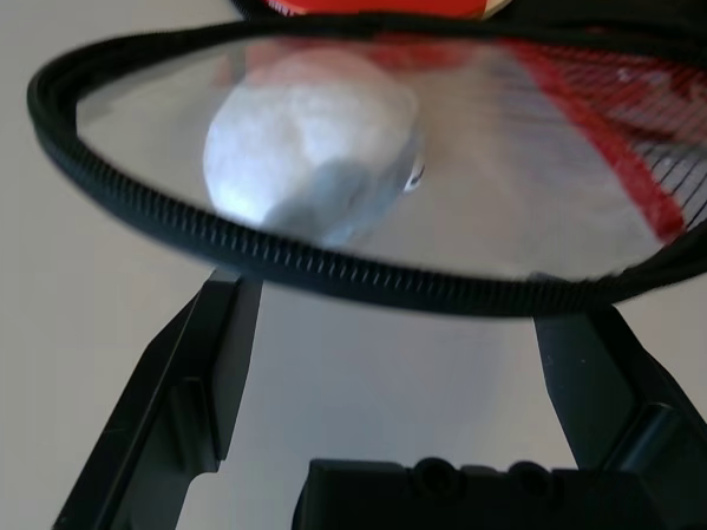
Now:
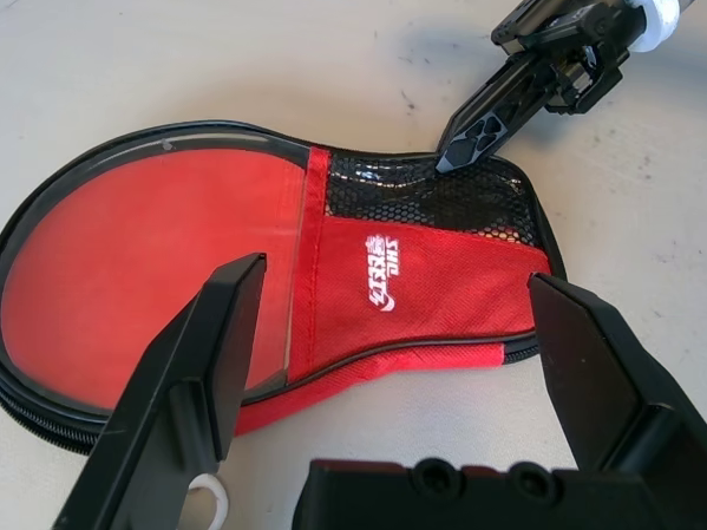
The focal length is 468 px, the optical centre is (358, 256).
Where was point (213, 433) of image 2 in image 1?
on the gripper
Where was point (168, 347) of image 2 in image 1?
on the gripper
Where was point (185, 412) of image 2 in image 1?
on the gripper
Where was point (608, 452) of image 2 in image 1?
on the gripper
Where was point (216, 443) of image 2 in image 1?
on the gripper
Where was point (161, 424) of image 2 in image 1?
on the gripper
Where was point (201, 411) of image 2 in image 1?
on the gripper
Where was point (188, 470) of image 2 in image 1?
on the gripper
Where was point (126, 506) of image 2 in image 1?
on the gripper
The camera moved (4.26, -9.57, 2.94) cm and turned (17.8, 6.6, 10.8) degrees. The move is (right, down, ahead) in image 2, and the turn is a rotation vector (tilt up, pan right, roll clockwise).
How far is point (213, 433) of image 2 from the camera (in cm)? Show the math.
Match in image 1: it moves with the camera, so can't triangulate
Depth ≈ 8.6 cm
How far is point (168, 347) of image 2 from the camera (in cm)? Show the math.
Match in image 1: it moves with the camera, so can't triangulate
Depth ≈ 8.5 cm
